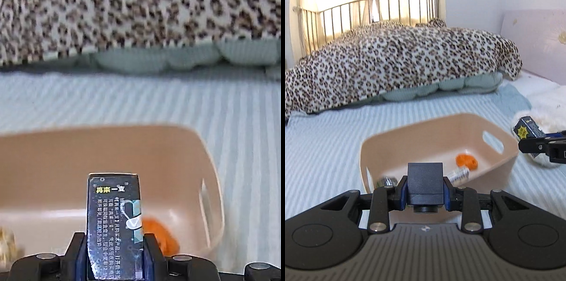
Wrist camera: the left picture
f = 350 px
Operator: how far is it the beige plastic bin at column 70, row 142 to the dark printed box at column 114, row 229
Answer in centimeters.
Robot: about 29 cm
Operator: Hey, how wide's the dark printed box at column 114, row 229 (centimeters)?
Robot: about 2 cm
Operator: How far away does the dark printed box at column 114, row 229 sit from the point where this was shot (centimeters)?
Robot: about 13 cm
